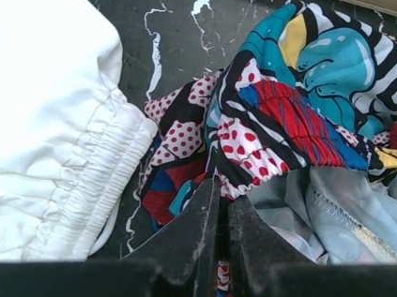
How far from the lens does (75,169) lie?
10.76 inches

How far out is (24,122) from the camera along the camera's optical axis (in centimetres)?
26.9

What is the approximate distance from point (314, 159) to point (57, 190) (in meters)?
0.190

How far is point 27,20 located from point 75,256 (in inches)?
6.52

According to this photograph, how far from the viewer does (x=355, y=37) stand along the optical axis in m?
0.203

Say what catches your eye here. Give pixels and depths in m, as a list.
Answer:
- printed fabric (252, 136): 0.141 m

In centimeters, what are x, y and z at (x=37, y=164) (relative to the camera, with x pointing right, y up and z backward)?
(-10.3, -1.0, -26.9)

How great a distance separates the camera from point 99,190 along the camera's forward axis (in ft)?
0.914

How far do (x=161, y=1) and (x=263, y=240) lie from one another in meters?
0.274

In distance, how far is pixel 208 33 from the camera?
0.319 meters

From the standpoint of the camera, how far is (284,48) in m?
0.180

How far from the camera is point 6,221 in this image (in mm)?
274

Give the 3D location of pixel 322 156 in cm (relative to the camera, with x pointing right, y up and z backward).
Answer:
(4.6, -0.3, -14.9)

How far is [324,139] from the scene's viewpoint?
15.5cm

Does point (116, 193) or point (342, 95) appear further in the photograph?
point (116, 193)

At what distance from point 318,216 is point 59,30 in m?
0.213

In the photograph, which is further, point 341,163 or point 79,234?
point 79,234

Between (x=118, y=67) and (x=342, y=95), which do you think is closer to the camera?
(x=342, y=95)
